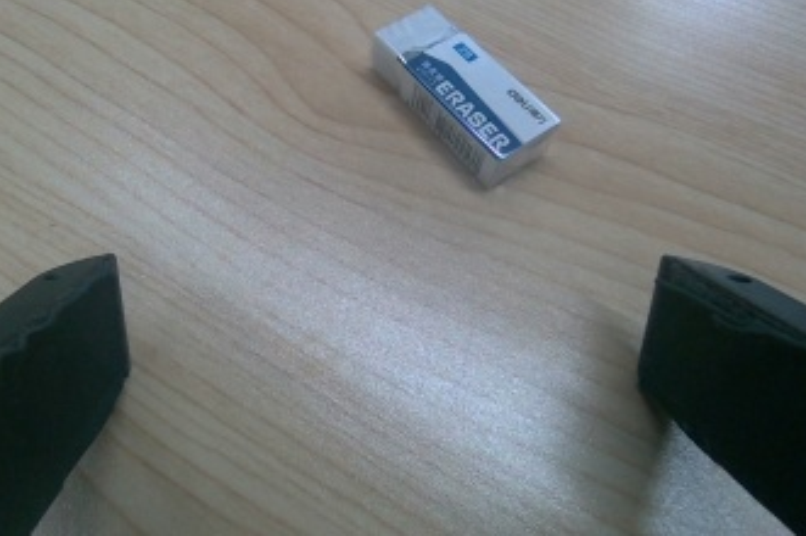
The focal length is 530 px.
Input: How much does the small eraser measure along its longest side, in inches?
Output: 1.8 in
Input: Give the depth of the small eraser relative to the camera. Measure in inches.
Output: 4.3 in
Input: Ignore everything else; how wide is the small eraser, in inches?
Output: 0.8 in
